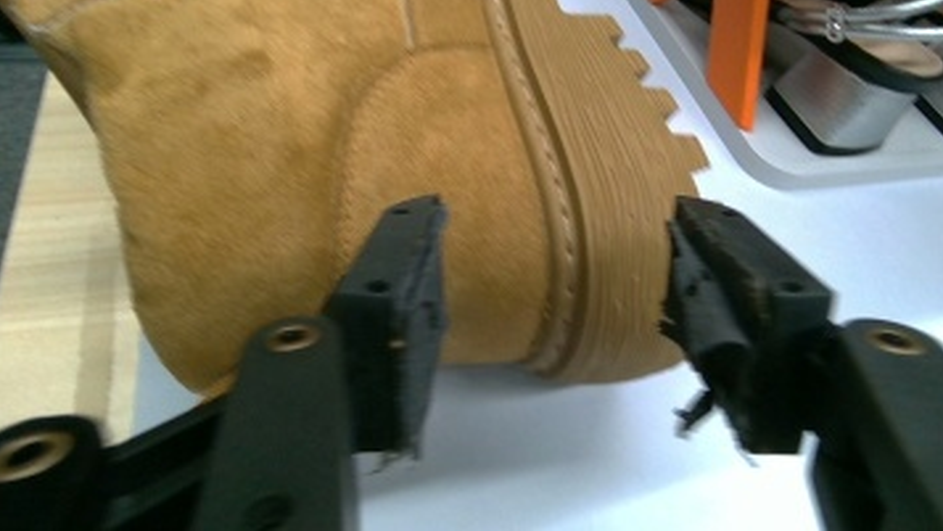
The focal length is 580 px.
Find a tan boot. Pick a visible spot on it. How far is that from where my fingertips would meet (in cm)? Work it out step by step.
Where the fingertips would meet: at (558, 252), depth: about 11.4 cm
Tan boot: at (339, 64), depth: about 13.6 cm
Forward = object depth - fingertip depth = 13.6 - 11.4 = 2.2 cm
Right of the fingertips: about -5.0 cm
Down from the fingertips: about -4.3 cm
Total distance = sqrt(forward^2 + right^2 + down^2) = sqrt(2.2^2 + (-5.0)^2 + (-4.3)^2) = 7.0 cm
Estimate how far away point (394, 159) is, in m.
0.133
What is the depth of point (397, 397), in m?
0.074
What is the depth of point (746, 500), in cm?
18.4
